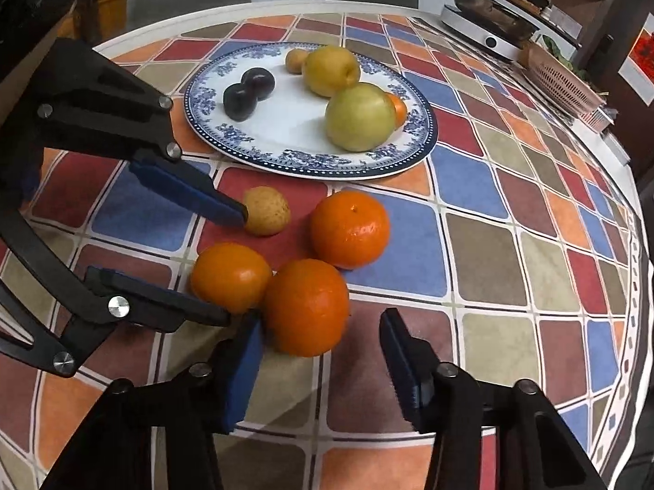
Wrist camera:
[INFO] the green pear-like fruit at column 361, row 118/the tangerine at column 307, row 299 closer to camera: the tangerine
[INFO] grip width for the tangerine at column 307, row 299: 35 mm
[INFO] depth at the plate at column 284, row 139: 195 mm
